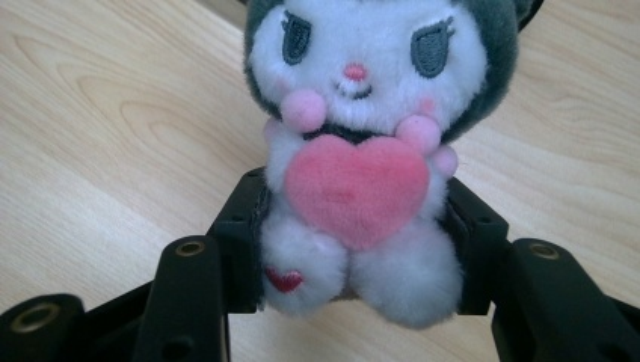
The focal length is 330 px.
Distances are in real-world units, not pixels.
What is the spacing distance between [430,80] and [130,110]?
0.185 meters

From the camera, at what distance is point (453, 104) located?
0.215 feet

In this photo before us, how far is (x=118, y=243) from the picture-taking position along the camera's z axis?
18.2 centimetres

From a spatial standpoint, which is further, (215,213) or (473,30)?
(215,213)

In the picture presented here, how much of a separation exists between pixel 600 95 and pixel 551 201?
7.7cm

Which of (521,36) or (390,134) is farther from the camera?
(521,36)

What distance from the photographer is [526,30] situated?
208mm

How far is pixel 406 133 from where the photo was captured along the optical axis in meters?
0.066

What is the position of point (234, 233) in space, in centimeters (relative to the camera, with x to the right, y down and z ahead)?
(-1.9, 1.1, 7.3)

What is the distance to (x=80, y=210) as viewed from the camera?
0.602 ft

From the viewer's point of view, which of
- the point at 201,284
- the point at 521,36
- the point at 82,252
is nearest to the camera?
the point at 201,284

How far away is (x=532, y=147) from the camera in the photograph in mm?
200

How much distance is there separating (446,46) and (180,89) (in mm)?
172

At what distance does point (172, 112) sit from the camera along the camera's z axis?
7.58 inches

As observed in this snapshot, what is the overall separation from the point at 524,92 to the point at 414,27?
0.182 metres

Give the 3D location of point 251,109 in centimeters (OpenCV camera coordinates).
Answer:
(-4.0, -4.3, 19.5)

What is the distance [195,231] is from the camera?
18.5 centimetres

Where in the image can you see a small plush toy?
(363, 151)
